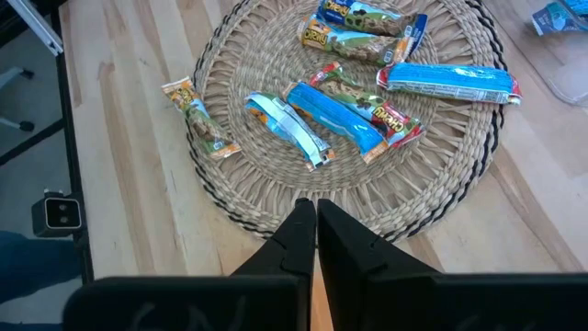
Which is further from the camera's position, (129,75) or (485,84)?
(129,75)

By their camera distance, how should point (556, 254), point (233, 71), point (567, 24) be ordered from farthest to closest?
1. point (233, 71)
2. point (567, 24)
3. point (556, 254)

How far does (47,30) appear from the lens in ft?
1.720

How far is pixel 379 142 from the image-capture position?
30.0 cm

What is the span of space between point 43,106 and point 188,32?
6.355ft

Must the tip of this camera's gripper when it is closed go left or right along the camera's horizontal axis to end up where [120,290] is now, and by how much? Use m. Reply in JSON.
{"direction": "left", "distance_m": 0.030}

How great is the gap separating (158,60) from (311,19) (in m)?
0.248

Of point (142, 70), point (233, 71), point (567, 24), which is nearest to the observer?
point (567, 24)

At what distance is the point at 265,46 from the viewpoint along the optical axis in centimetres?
39.1

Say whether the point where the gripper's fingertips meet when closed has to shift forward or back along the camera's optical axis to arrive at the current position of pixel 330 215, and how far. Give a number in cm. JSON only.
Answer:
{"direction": "back", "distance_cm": 1.9}

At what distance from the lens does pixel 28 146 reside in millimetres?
1761

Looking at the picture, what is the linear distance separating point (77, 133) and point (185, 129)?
0.205 metres

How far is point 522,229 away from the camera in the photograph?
0.865 ft

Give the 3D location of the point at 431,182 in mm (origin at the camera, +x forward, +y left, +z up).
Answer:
(292, -137, -19)

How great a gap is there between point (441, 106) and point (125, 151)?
0.416 m

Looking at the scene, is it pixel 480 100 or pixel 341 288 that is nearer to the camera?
pixel 341 288

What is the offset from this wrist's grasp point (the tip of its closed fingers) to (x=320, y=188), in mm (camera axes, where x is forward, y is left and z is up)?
(218, -20, -8)

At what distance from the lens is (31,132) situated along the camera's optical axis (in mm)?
1781

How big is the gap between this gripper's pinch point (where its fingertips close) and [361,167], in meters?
0.218

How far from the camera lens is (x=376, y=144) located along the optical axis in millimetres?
300

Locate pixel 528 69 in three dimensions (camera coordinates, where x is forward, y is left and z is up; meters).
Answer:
(0.291, -0.234, 0.093)

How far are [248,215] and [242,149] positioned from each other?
0.266ft

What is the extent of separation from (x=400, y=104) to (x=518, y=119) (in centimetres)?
11.0

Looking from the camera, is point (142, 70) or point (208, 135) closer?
point (208, 135)

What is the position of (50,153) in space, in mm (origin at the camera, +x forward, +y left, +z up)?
(1688, 1381, 59)

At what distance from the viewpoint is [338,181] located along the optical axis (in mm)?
322

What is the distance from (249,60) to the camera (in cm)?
39.4
